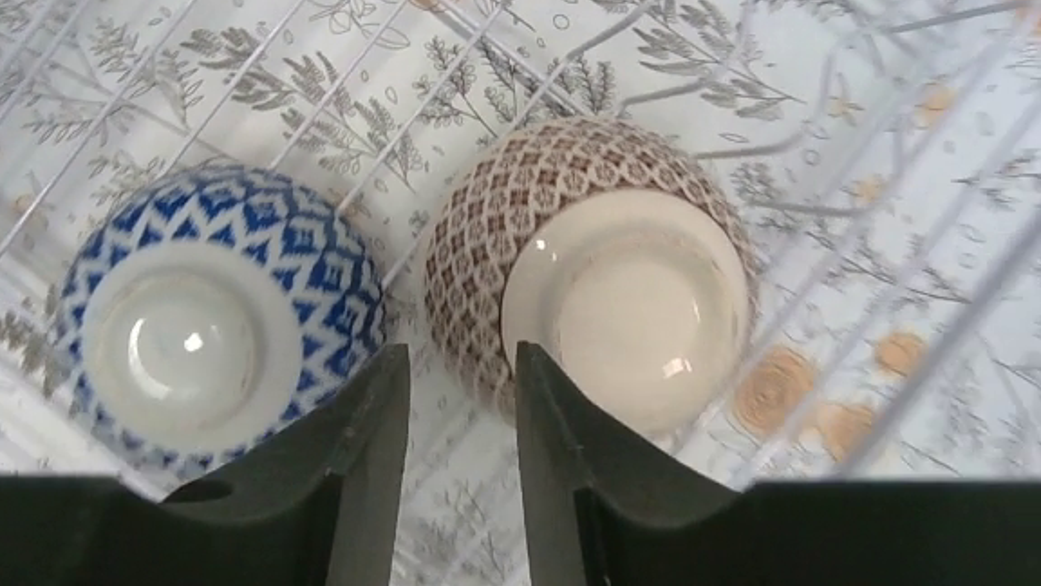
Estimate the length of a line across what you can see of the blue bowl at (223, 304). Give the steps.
Physical size ≈ 10.8 cm
Edges: (94, 432), (325, 201)
Size in the image = √((325 - 94)² + (432 - 201)²) = 327 px
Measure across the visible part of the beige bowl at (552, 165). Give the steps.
Physical size ≈ 10.6 cm
Edges: (425, 258), (756, 286)
Size in the image = √((756 - 425)² + (286 - 258)²) = 332 px
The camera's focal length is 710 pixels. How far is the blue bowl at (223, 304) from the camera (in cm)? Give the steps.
Distance = focal length × physical size / size in the image = 710 × 10.8 / 327 = 23.4 cm
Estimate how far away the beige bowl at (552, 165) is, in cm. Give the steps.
Distance = focal length × physical size / size in the image = 710 × 10.6 / 332 = 22.7 cm
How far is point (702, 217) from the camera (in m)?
0.20
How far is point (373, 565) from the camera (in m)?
0.10
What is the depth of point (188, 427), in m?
0.22
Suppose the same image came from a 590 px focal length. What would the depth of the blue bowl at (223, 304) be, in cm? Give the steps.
Distance = focal length × physical size / size in the image = 590 × 10.8 / 327 = 19.5 cm
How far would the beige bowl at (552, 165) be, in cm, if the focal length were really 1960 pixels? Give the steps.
Distance = focal length × physical size / size in the image = 1960 × 10.6 / 332 = 62.6 cm
